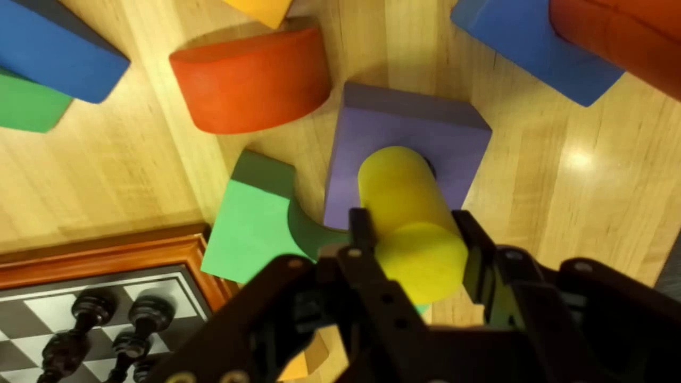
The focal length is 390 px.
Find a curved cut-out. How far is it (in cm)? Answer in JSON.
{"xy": [254, 80], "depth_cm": 18.0}
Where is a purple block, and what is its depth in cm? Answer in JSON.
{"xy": [389, 117], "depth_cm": 19.2}
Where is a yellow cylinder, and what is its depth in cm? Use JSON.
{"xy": [422, 250], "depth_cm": 14.2}
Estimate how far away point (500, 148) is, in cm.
24.4
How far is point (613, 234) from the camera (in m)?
0.285
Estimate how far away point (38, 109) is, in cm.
21.7
